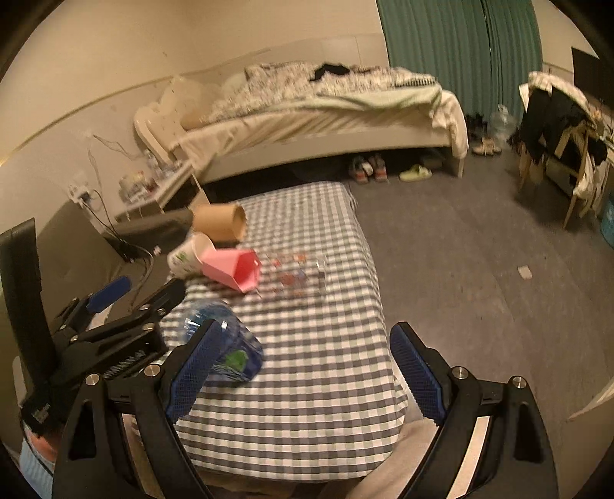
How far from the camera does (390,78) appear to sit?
1.061 meters

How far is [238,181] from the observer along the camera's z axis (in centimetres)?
178.1

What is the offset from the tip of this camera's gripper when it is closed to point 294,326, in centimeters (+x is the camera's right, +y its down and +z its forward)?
(-1.7, 5.8, 18.9)

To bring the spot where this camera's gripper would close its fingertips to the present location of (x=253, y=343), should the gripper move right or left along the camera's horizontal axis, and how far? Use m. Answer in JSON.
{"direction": "left", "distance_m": 0.066}

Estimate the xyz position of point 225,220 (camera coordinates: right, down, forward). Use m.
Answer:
(-0.154, -0.072, 0.428)

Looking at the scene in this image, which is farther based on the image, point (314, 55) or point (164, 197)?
point (314, 55)

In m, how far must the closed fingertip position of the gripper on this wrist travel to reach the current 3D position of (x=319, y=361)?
0.173

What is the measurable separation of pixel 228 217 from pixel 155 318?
32.6 centimetres

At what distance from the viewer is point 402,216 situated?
1.183 meters

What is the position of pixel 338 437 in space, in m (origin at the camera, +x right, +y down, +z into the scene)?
(0.035, 0.196, 0.204)

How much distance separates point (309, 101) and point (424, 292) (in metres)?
1.173

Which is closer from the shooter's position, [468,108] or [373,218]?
[373,218]

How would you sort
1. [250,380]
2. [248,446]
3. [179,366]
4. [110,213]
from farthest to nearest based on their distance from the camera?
[110,213], [250,380], [248,446], [179,366]

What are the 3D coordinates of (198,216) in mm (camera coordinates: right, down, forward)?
(-215, -82, 432)

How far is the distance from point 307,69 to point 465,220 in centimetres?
155.8

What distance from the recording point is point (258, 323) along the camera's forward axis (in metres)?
0.332

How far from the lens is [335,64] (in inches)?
59.93

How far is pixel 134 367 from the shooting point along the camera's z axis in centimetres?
9.3

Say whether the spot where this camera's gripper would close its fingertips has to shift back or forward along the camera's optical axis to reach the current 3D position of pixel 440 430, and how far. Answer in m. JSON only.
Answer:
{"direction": "back", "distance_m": 0.081}

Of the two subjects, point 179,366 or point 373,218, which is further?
point 373,218

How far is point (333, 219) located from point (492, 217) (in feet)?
3.881

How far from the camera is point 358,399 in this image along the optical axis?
0.230 meters

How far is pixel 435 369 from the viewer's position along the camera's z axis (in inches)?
2.84

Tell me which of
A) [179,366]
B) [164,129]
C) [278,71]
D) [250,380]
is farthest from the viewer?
[278,71]

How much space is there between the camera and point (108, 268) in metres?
0.820

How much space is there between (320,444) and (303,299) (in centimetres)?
20.5

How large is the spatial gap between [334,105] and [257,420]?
4.568 feet
